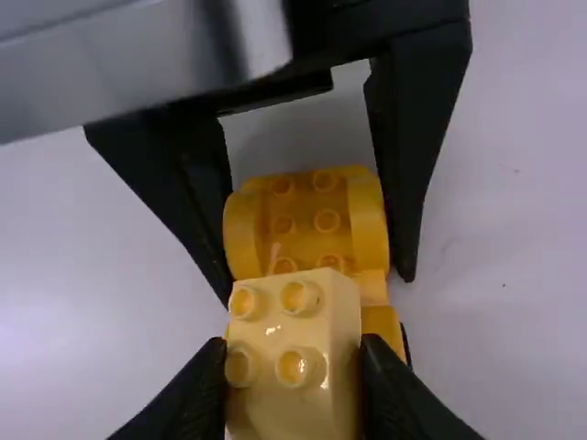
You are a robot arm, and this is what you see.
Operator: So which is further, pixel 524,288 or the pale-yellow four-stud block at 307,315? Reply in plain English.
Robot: The more distant is pixel 524,288.
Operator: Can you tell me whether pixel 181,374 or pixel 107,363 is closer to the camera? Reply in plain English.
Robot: It looks like pixel 181,374 is nearer.
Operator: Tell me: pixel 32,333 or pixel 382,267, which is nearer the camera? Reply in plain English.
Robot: That's pixel 382,267.
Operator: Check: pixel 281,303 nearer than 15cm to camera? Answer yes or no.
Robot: Yes
